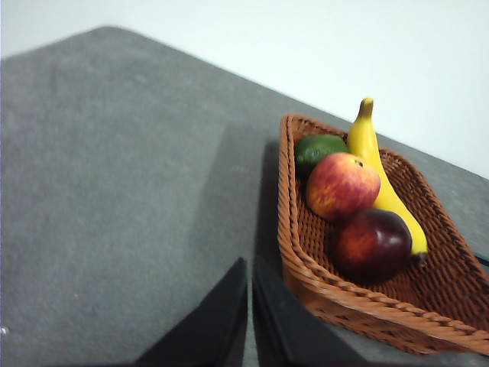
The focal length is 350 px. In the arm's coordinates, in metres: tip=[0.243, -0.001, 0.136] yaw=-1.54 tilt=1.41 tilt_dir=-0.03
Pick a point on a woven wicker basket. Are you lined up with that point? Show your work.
Woven wicker basket: at (360, 310)
Where the gripper would land if it went straight down: below the image
Error right in the image ≈ 0.098 m
Error up in the image ≈ 0.058 m
Image right, in the arm's axes = (cos(yaw), sin(yaw)) = (cos(-1.54), sin(-1.54)) = (0.031, -1.000)
Image up, in the arm's axes = (-sin(yaw), cos(yaw)) = (1.000, 0.031)
Move = error right × image right + error up × image up = 0.098 × (0.031, -1.000) + 0.058 × (1.000, 0.031) = (0.061, -0.096) m
Target = tip + move = (0.243, -0.001) + (0.061, -0.096) = (0.304, -0.097) m
Distance to move = √(0.061² + (-0.096)²) = 0.114 m
Lined up (within 0.02 m)? 0.114 ≥ 0.02, so no
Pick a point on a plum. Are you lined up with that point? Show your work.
Plum: at (372, 244)
Where the gripper would land if it went straight down: below the image
Error right in the image ≈ 0.125 m
Error up in the image ≈ 0.126 m
Image right, in the arm's axes = (cos(yaw), sin(yaw)) = (cos(-1.54), sin(-1.54)) = (0.031, -1.000)
Image up, in the arm's axes = (-sin(yaw), cos(yaw)) = (1.000, 0.031)
Move = error right × image right + error up × image up = 0.125 × (0.031, -1.000) + 0.126 × (1.000, 0.031) = (0.130, -0.121) m
Target = tip + move = (0.243, -0.001) + (0.130, -0.121) = (0.373, -0.122) m
Distance to move = √(0.130² + (-0.121)²) = 0.178 m
Lined up (within 0.02 m)? 0.178 ≥ 0.02, so no
